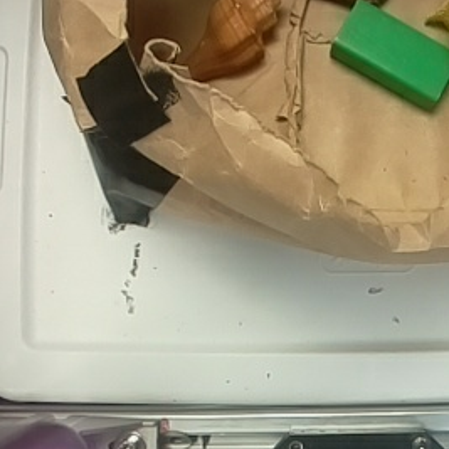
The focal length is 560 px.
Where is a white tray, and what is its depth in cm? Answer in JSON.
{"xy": [172, 311], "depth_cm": 28.0}
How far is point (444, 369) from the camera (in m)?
0.273
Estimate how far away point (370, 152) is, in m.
0.283
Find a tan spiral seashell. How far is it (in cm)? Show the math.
Location: (229, 47)
Edge pixels: (209, 15), (263, 42)
Size in the image = sqrt((263 - 209)^2 + (42 - 15)^2) = 60 px
True size: about 2.9 cm
Depth = focal length * true size / size in the image = 560 * 2.9 / 60 = 27.1 cm
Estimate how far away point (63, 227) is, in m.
0.284
